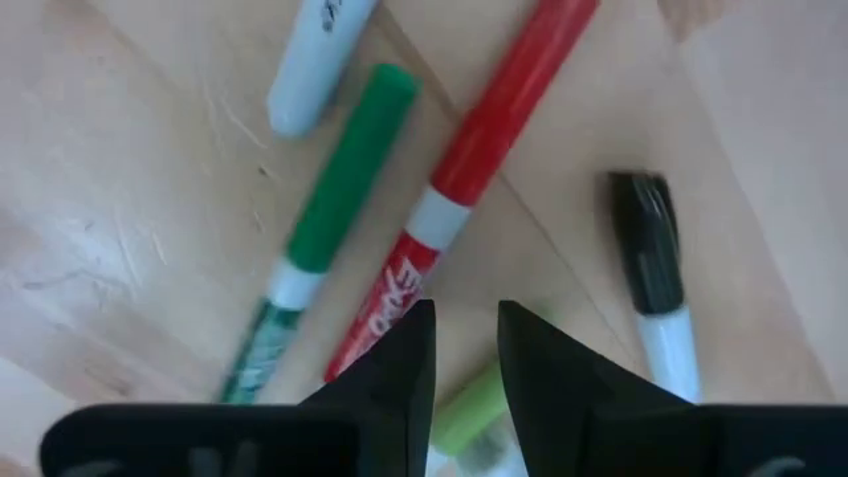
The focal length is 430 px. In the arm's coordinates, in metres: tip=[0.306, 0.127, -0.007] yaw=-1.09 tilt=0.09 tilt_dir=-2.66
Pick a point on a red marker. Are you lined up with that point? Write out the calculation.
Red marker: at (463, 172)
Going straight down, the gripper lands at: (465, 309)
Gap right in the picture: about -0.003 m
Gap up in the picture: about 0.038 m
Picture right, in the arm's axes = (cos(yaw), sin(yaw)) = (cos(-1.09), sin(-1.09)) = (0.462, -0.887)
Picture up, in the arm's axes = (-sin(yaw), cos(yaw)) = (0.887, 0.462)
Move = gap right * picture right + gap up * picture up = -0.003 * (0.462, -0.887) + 0.038 * (0.887, 0.462) = (0.032, 0.020) m
New position = tip + move = (0.306, 0.127) + (0.032, 0.020) = (0.338, 0.147) m
Length of the move = sqrt(0.032^2 + 0.020^2) = 0.038 m
Lined up (within 0.02 m)? 0.038 >= 0.02, so no
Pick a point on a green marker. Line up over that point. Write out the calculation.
Green marker: at (337, 199)
Going straight down, the gripper lands at: (465, 309)
Gap right in the picture: about -0.030 m
Gap up in the picture: about 0.031 m
Picture right, in the arm's axes = (cos(yaw), sin(yaw)) = (cos(-1.09), sin(-1.09)) = (0.462, -0.887)
Picture up, in the arm's axes = (-sin(yaw), cos(yaw)) = (0.887, 0.462)
Move = gap right * picture right + gap up * picture up = -0.030 * (0.462, -0.887) + 0.031 * (0.887, 0.462) = (0.014, 0.041) m
New position = tip + move = (0.306, 0.127) + (0.014, 0.041) = (0.320, 0.168) m
Length of the move = sqrt(0.014^2 + 0.041^2) = 0.043 m
Already lined up (within 0.02 m)? 0.043 >= 0.02, so no
